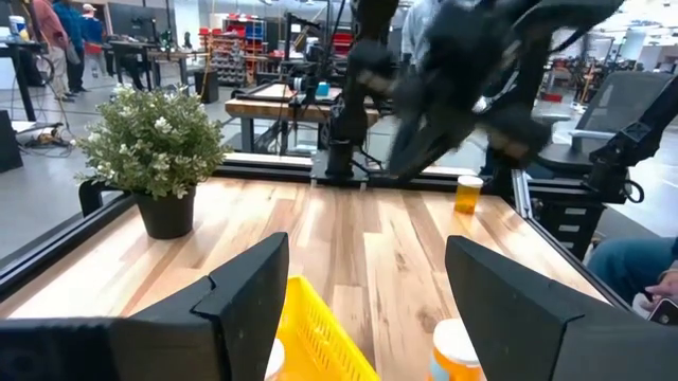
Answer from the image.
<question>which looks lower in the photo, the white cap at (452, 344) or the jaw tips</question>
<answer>the white cap at (452, 344)</answer>
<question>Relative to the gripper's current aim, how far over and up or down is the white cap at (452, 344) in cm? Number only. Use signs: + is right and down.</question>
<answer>[+7.9, +15.2]</answer>
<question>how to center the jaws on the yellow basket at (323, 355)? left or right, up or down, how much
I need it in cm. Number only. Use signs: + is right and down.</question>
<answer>[-2.7, +18.7]</answer>
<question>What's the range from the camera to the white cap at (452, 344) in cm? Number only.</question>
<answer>27.4</answer>
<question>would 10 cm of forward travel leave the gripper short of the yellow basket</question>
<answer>yes</answer>
